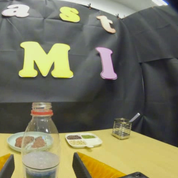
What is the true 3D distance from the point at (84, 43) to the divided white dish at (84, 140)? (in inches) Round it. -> 31
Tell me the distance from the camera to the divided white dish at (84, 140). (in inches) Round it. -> 20
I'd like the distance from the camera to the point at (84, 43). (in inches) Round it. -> 37
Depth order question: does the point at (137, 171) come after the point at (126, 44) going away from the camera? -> Nope.
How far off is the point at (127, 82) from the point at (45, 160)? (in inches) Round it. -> 42
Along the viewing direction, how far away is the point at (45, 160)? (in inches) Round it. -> 5
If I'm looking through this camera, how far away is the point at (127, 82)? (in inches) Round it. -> 43
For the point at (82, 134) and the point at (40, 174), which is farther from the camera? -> point at (82, 134)
